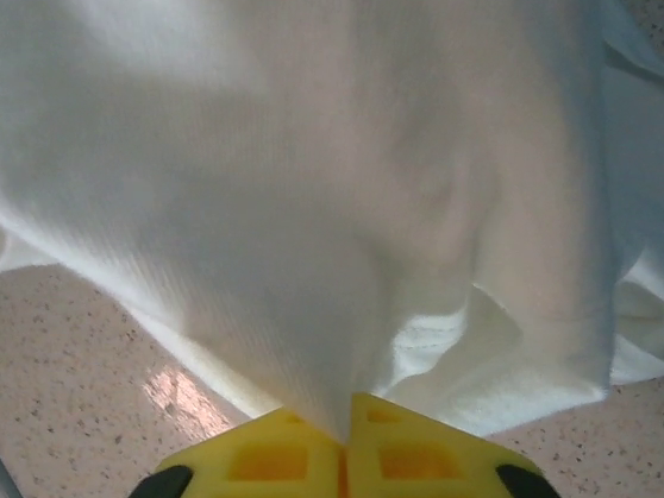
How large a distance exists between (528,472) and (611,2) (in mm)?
273

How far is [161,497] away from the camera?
5.8 centimetres

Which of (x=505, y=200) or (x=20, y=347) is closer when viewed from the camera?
(x=505, y=200)

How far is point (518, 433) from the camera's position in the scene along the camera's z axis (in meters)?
0.208

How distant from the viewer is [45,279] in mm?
301

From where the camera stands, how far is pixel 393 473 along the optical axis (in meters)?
0.072

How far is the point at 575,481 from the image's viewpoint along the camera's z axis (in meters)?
0.199

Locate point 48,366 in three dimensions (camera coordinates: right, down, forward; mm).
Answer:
(-174, 72, 285)

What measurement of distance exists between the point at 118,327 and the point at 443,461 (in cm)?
25.4

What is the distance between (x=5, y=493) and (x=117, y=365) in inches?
3.87

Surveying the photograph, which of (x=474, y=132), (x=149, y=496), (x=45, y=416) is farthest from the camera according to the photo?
(x=45, y=416)

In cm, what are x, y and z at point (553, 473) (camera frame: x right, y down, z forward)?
(9.7, 9.8, 20.2)

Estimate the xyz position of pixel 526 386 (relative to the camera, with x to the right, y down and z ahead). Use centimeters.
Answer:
(7.4, 5.2, 17.6)

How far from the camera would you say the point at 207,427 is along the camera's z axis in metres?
0.248

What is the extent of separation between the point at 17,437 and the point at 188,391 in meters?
0.117

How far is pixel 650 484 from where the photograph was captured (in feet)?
0.628

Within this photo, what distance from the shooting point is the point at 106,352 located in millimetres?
276

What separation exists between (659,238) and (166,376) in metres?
0.259

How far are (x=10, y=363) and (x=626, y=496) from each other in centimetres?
34.3

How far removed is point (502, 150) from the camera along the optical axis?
0.553ft

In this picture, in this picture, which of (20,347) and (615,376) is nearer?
(615,376)

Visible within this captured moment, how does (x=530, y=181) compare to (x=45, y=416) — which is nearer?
(x=530, y=181)

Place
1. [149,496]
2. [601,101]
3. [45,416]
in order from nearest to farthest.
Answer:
1. [149,496]
2. [601,101]
3. [45,416]
